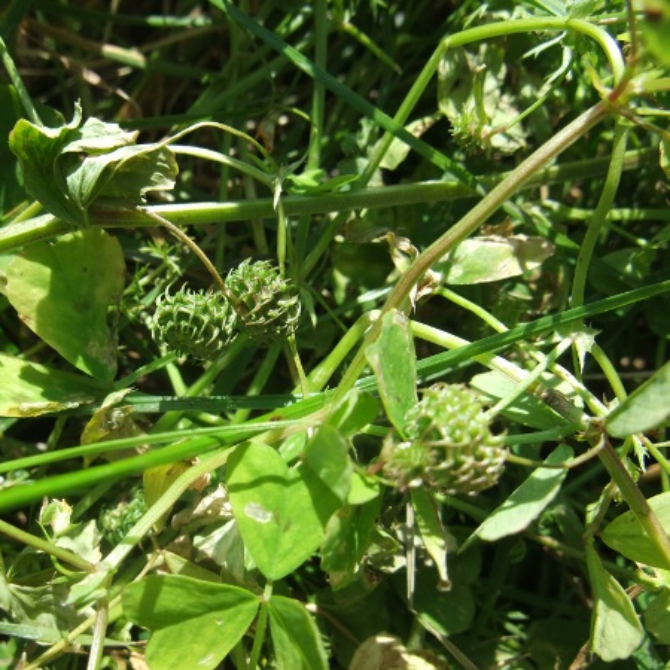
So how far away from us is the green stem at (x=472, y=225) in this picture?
10.3cm
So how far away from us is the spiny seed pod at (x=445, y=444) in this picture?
9.5cm
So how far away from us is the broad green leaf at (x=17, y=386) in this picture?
11.7cm
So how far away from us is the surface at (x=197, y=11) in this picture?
14.0cm
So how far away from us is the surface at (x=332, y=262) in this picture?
12.8cm
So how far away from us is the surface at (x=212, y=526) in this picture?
11.5cm
